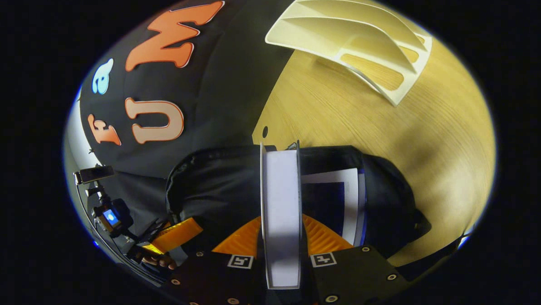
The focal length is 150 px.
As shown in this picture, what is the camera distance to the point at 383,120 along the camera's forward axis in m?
0.176

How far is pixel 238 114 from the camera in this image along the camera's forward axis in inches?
26.93

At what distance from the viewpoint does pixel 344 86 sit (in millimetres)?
254

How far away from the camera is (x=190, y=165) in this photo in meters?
0.136

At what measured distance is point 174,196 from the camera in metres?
0.120

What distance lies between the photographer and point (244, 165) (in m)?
0.171

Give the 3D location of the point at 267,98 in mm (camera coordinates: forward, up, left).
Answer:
(658, 292, 16)

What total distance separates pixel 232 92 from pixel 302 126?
1.228 feet

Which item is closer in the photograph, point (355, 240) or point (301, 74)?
point (355, 240)

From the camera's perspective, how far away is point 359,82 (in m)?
0.216

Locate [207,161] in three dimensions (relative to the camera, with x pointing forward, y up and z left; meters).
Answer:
(0.149, -0.010, 0.069)

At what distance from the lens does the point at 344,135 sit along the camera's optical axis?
0.256 m

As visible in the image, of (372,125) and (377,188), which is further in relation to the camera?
(372,125)

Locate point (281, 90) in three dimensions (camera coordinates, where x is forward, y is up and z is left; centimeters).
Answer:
(54.2, 28.4, -4.0)

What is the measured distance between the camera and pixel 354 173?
0.183m

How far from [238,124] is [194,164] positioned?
0.632 metres

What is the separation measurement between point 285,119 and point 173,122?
52.0cm

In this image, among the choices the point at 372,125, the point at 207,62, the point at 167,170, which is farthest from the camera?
the point at 167,170

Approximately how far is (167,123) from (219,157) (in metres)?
0.620

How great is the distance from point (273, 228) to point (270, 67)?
0.622 metres

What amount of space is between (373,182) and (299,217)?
12.5 cm

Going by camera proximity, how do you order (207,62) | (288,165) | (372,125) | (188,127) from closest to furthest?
(288,165) < (372,125) < (207,62) < (188,127)

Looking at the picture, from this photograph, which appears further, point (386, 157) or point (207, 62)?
point (207, 62)
